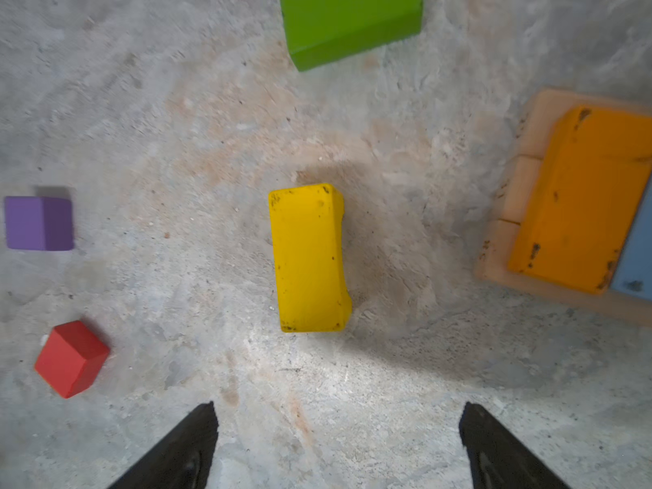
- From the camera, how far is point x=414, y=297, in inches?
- 5.3 inches
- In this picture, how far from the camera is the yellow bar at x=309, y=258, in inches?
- 4.7 inches
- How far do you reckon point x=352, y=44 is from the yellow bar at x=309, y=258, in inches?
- 3.8 inches
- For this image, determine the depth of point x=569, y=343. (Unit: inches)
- 4.7 inches
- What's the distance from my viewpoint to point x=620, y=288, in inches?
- 3.6 inches
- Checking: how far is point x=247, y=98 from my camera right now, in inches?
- 6.1 inches
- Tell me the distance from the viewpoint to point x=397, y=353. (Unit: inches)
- 5.4 inches
